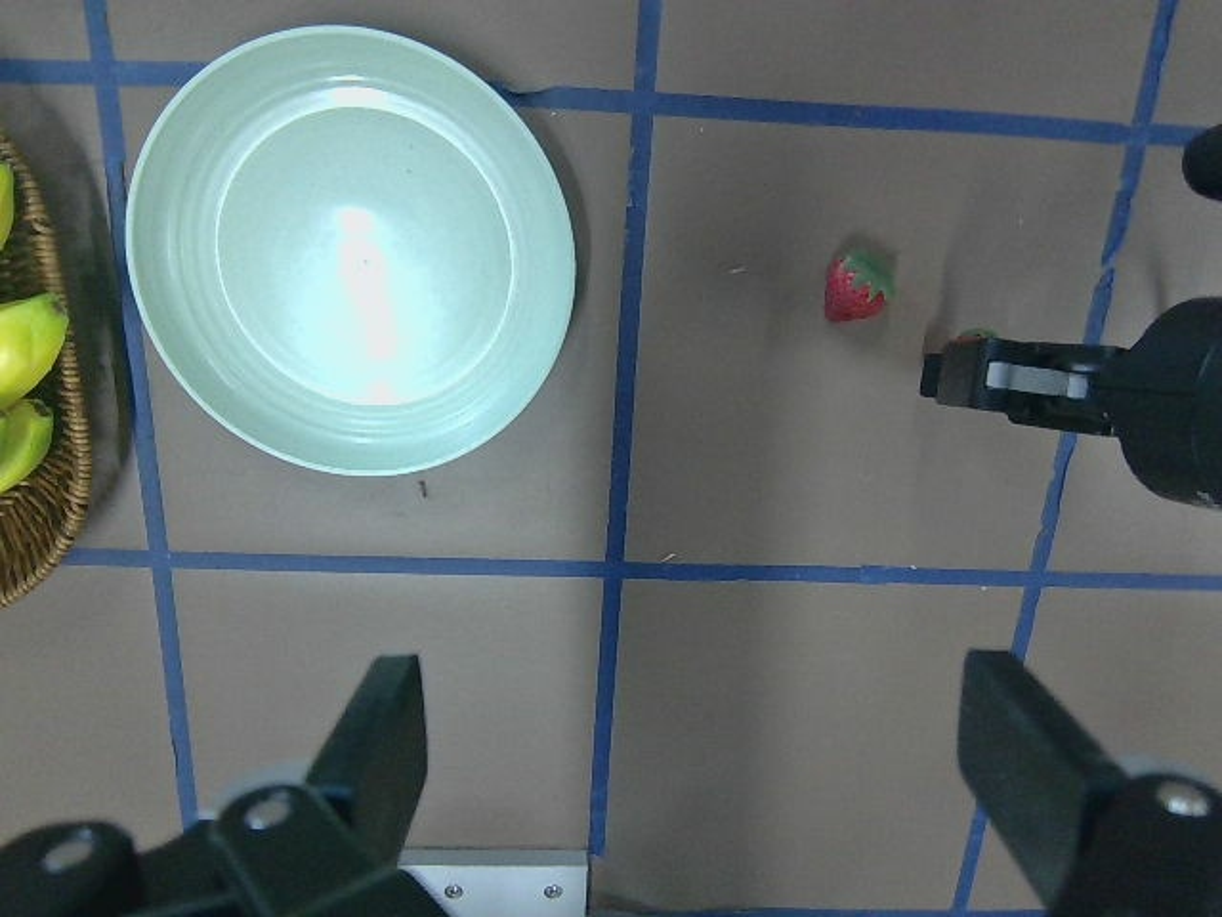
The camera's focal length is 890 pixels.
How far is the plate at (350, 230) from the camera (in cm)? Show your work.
Real size ~ 19.5 cm
Edges: (126, 251), (573, 251)
Size in pixels = 573 - 126 = 447 px
Depth = focal length * real size / size in pixels = 890 * 19.5 / 447 = 38.8 cm
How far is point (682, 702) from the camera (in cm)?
51.2
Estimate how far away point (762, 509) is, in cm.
47.5
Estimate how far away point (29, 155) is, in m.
0.397
